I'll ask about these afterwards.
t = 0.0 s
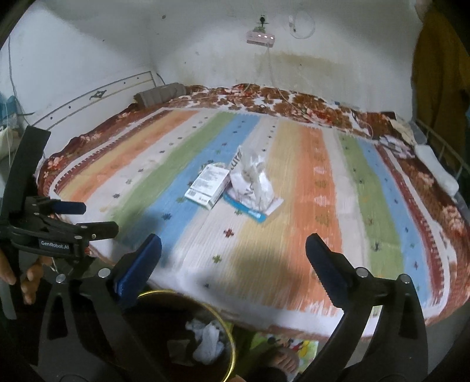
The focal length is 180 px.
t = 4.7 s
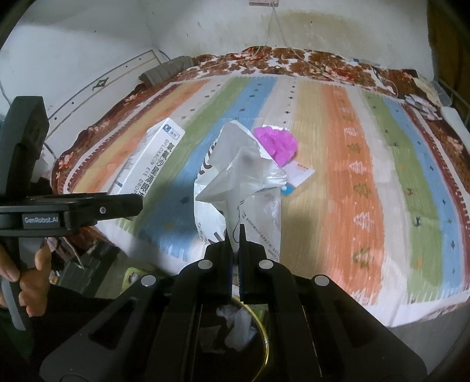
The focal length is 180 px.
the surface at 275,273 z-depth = 0.071 metres.
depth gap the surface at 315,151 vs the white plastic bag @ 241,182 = 0.250 metres.
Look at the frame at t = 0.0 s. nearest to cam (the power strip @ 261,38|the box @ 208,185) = The box.
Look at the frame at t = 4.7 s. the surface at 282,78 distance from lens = 0.698 metres.
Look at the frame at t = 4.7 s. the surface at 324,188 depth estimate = 0.305 metres.
